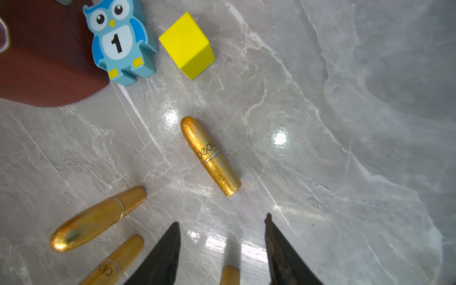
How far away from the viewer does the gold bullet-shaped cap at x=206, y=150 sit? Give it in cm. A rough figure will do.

13 cm or so.

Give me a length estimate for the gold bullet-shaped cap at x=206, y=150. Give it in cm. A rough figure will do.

7 cm end to end.

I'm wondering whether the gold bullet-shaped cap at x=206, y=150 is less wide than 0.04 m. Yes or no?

Yes

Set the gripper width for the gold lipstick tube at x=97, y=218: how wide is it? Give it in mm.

I'd estimate 18 mm.

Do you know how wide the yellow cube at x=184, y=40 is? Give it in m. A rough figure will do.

Somewhere near 0.03 m.

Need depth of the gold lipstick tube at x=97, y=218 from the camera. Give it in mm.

About 110 mm from the camera.

